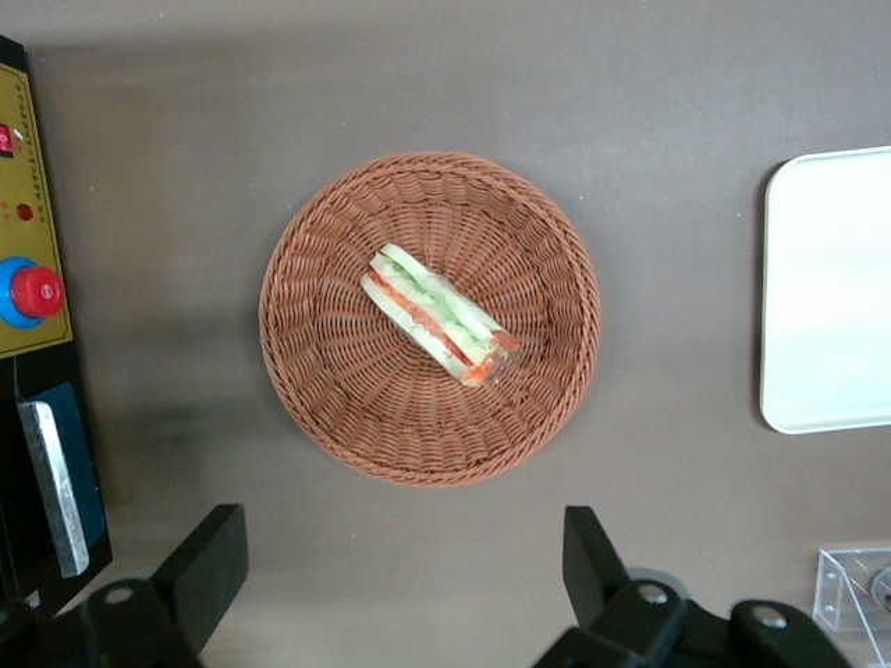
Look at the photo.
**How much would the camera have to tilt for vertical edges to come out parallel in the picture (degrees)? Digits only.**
78

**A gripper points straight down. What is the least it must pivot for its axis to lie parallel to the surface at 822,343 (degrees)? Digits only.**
88

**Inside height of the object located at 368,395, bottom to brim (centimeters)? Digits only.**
4.7

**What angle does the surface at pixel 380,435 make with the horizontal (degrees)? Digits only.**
55

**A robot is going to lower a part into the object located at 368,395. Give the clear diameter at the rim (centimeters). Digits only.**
27.7

